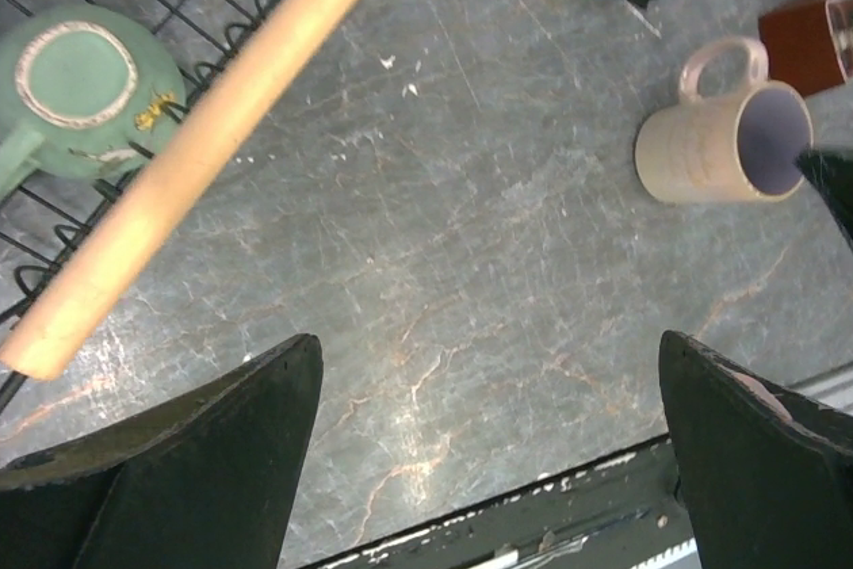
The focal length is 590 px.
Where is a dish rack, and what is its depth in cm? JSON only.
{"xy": [6, 241], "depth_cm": 33.0}
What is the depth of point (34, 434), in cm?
34.4
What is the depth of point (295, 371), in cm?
12.9
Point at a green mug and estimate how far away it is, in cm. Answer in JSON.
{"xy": [81, 79], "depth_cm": 26.8}
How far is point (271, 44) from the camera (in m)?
0.202
